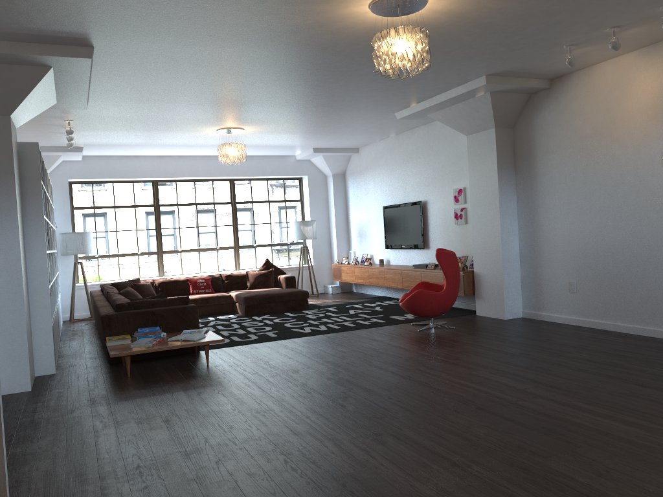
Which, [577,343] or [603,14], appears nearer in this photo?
[603,14]

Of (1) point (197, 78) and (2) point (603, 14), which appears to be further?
(1) point (197, 78)

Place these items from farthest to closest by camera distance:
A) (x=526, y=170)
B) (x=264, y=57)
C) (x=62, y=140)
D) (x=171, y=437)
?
1. (x=62, y=140)
2. (x=526, y=170)
3. (x=264, y=57)
4. (x=171, y=437)

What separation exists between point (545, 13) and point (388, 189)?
612 centimetres

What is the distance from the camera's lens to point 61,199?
10414mm

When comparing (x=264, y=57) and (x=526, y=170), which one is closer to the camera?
(x=264, y=57)

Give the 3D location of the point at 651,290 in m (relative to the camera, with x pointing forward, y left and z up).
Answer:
(5.99, -3.34, -0.44)

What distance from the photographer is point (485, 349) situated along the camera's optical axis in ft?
19.3

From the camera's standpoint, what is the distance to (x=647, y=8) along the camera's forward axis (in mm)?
4759

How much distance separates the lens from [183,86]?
6280mm

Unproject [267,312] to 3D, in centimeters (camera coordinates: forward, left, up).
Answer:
(954, 107, -107)

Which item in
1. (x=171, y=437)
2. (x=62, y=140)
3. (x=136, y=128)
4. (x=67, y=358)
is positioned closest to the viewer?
(x=171, y=437)

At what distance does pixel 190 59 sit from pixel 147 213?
21.4 ft

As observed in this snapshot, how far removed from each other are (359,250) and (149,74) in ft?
22.8

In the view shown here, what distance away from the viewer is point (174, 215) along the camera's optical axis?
1157cm

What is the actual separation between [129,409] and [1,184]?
2446mm

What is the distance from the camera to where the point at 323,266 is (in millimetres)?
12540

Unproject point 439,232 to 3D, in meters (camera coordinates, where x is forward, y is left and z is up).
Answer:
(9.35, -1.77, 0.26)

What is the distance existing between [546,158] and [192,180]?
7115mm

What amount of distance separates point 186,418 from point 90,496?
1233mm

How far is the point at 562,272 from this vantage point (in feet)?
23.2

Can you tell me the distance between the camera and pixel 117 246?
11112 millimetres

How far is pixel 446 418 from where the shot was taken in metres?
3.86
